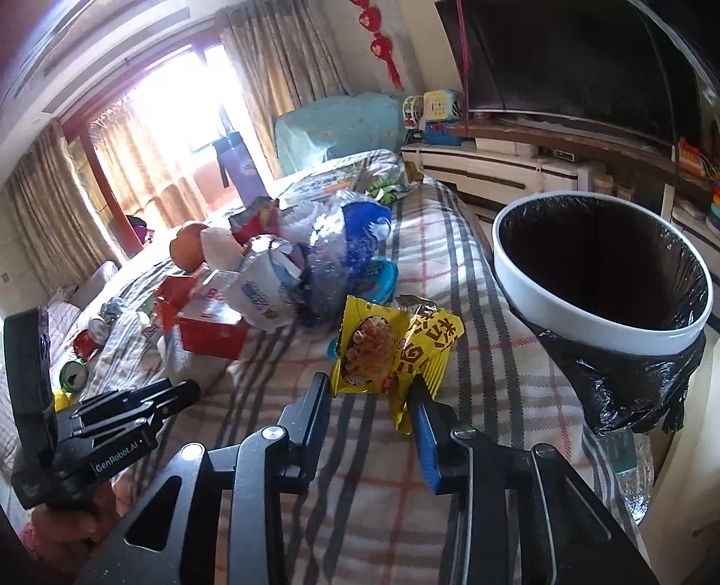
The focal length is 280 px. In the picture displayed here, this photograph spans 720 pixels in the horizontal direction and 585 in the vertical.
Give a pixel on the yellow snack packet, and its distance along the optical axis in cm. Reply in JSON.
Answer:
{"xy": [392, 347], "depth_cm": 11.4}

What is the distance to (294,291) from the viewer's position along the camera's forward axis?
0.564ft

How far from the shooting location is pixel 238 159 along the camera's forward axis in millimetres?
474

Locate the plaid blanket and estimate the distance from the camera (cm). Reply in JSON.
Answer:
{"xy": [455, 252], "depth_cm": 20.2}

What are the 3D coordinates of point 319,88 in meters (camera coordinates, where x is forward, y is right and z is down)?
(1.962, -0.429, -2.064)

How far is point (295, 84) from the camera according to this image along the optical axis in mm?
1844

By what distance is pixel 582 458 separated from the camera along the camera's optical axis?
0.085 m

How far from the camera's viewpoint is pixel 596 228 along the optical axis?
0.203 meters

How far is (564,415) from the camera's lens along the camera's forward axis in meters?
0.103

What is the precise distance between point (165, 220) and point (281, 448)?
412.4cm

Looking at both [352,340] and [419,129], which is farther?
[419,129]

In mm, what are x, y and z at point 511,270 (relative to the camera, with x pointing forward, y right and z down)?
(138, 81, -22)

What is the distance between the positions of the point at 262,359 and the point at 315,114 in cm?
211.2

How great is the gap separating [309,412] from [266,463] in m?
0.028

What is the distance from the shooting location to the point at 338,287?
0.179 metres

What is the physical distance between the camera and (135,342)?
0.263 meters

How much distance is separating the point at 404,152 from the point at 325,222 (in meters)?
1.673

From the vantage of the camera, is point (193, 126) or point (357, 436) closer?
point (357, 436)

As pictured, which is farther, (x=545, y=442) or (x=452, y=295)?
(x=452, y=295)
